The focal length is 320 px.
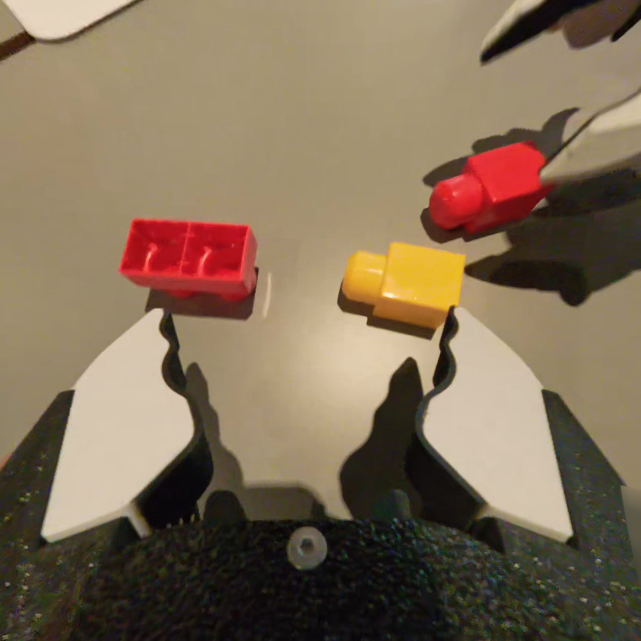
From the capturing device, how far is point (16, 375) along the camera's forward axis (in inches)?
7.20

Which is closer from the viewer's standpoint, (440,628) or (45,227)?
(440,628)

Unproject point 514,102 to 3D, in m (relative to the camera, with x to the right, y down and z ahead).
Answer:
(0.136, -0.153, 0.237)

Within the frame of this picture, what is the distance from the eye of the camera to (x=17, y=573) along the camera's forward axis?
47 millimetres

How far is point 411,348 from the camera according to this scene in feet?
0.61

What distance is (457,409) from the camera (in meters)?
0.08

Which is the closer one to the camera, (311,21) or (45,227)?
(45,227)

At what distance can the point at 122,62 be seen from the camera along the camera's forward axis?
25.6cm

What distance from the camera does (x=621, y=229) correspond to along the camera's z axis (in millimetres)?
205

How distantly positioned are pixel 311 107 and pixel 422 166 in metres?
0.09

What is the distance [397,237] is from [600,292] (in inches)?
4.72

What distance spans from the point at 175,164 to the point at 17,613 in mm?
245

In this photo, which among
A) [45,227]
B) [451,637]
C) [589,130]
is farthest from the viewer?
[45,227]

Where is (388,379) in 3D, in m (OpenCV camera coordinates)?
(0.038, 0.033, 0.180)

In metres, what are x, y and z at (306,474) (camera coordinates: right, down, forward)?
(-0.007, 0.081, 0.165)

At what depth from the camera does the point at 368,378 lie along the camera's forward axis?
0.18 metres

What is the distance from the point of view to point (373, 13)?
0.875ft

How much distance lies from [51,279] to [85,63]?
0.19 meters

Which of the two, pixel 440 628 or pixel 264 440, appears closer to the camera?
pixel 440 628

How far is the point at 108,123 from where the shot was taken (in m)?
0.24

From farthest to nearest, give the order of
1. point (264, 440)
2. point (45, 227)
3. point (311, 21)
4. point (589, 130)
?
point (311, 21)
point (45, 227)
point (264, 440)
point (589, 130)

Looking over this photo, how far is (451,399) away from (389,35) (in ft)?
0.98

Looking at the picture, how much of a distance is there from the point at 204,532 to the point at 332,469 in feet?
0.42
